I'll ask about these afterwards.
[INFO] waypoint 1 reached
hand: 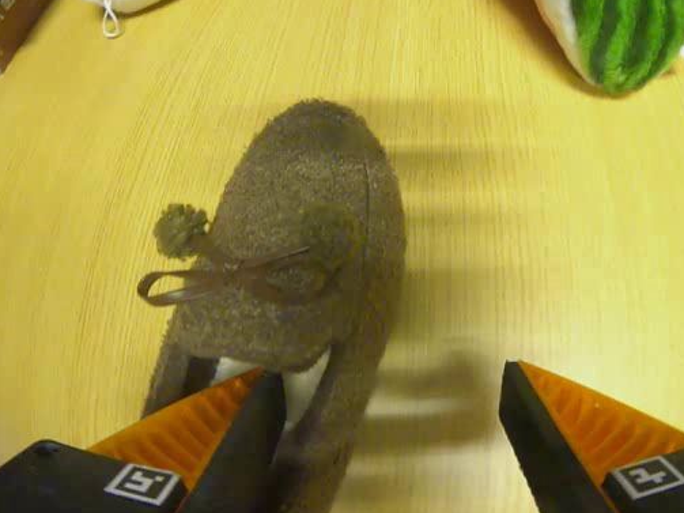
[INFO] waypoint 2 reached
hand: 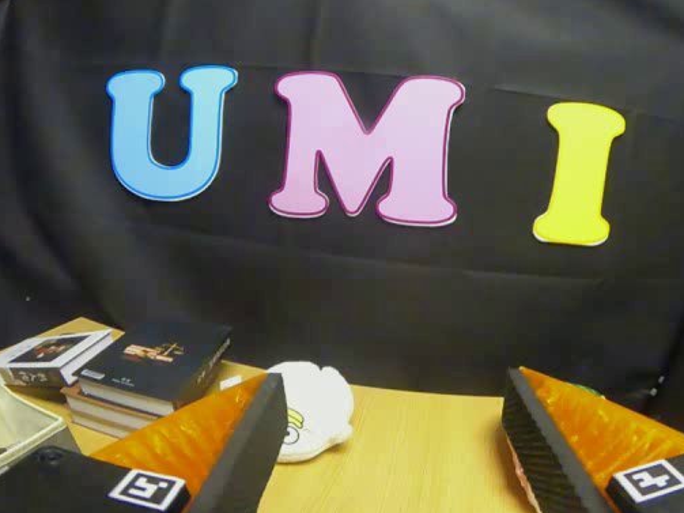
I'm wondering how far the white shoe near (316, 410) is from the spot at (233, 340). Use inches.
The Euclidean distance from the spot at (233, 340) to the white shoe near (316, 410) measures 17.4 inches.
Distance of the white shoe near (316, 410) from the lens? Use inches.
In this image, the depth of the white shoe near (316, 410) is roughly 24.3 inches.
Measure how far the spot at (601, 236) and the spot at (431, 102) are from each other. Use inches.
The segment joining the spot at (601, 236) and the spot at (431, 102) has a length of 18.8 inches.
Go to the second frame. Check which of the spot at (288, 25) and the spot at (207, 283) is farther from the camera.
Of the spot at (288, 25) and the spot at (207, 283), the one farther from the camera is the spot at (207, 283).
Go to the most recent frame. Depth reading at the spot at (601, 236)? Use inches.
As far as I can tell, the spot at (601, 236) is 32.2 inches from the camera.
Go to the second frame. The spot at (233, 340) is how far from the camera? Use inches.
From the lens, the spot at (233, 340) is about 39.6 inches away.
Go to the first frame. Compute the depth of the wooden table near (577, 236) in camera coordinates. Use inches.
Seen from the camera, the wooden table near (577, 236) lies at a depth of 8.1 inches.
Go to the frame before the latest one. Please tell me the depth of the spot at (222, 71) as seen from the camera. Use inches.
The spot at (222, 71) is at a depth of 11.3 inches.
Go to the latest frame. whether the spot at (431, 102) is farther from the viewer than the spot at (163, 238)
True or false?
False
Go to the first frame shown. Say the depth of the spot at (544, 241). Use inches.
Looking through the camera, the spot at (544, 241) is about 8.2 inches away.
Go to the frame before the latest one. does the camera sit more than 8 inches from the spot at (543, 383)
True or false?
False
